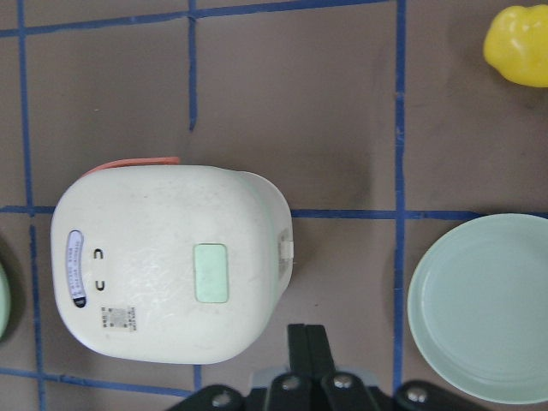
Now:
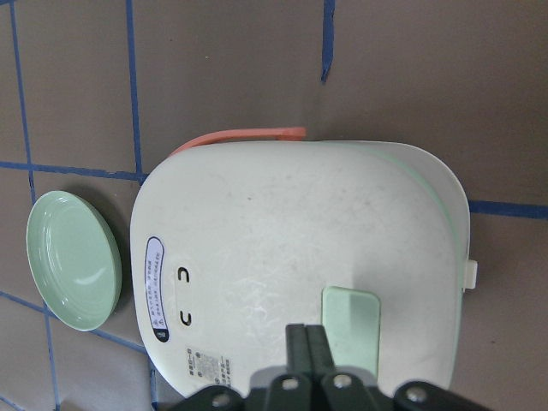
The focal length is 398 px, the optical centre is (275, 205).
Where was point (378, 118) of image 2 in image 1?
[231, 156]
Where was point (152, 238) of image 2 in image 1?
[73, 231]
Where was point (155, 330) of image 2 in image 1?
[74, 299]
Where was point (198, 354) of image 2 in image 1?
[110, 310]
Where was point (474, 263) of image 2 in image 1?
[291, 242]
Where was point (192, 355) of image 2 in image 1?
[105, 312]
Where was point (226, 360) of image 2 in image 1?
[132, 308]
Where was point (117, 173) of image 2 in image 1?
[7, 207]
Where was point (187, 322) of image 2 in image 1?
[101, 287]
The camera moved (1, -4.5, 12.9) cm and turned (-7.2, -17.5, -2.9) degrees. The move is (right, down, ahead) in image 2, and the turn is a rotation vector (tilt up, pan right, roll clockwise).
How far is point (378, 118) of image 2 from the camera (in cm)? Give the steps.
Same point in image 1: (231, 156)
Lens distortion: small
With the camera's turn undone = (231, 156) rotated by (7.2, 17.5, 2.9) degrees = (358, 104)
Disparity in x = 358 - 378 = -20 px
Pixels from centre = 358 - 275 = 83 px
Depth = (focal length * move right - pixels from centre * move ahead) / disparity = (398 * 1 - 83 * 12.9) / (-20) = (398 - 1070.7) / (-20) = -672.7 / (-20) = 33.6 cm
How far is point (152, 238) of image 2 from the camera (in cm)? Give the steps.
Same point in image 1: (73, 231)
Lens distortion: small
With the camera's turn undone = (73, 231) rotated by (7.2, 17.5, 2.9) degrees = (209, 174)
Disparity in y = 174 - 238 = -64 px
Pixels from centre = 174 - 205 = -31 px
Depth = (focal length * move down - pixels from centre * move ahead) / disparity = (398 * (-4.5) - (-31) * 12.9) / (-64) = (-1791 - (-399.9)) / (-64) = -1391.1 / (-64) = 21.7 cm
